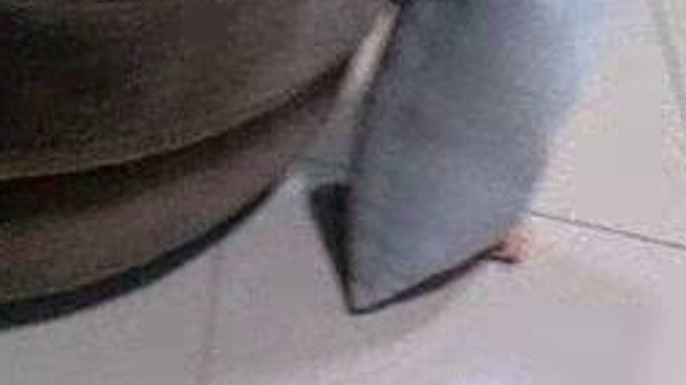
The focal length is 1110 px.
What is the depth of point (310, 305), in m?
1.007
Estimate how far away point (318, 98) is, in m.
0.947
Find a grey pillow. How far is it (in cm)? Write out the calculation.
Pixel: (494, 50)
Edge pixels: (390, 36), (576, 96)
Span in pixels = √((576 - 390)² + (96 - 36)²) = 195 px
Physical span ≈ 16.7 cm
Depth = focal length × physical span / span in pixels = 1110 × 16.7 / 195 = 95.1 cm
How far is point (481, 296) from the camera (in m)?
1.081
